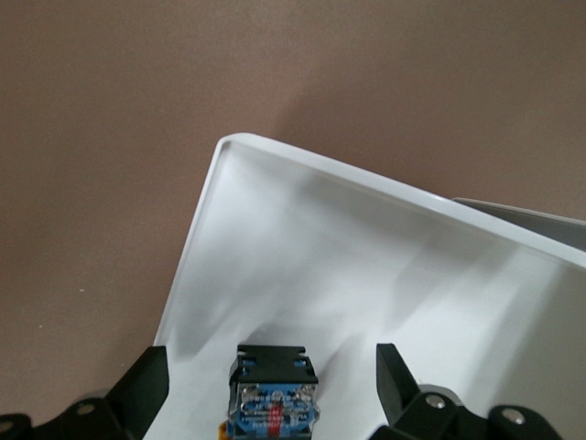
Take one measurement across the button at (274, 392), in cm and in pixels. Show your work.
True span ≈ 3.4 cm
Edges: (230, 392), (316, 392)
Span in pixels = 316 − 230 = 86 px
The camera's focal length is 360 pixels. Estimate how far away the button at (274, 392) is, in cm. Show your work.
Distance = focal length × true span / span in pixels = 360 × 3.4 / 86 = 14.2 cm
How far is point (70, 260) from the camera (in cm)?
21.9
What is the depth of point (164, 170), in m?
0.218
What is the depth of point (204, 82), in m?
0.211
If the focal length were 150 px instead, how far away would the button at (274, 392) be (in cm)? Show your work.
Distance = focal length × true span / span in pixels = 150 × 3.4 / 86 = 5.9 cm
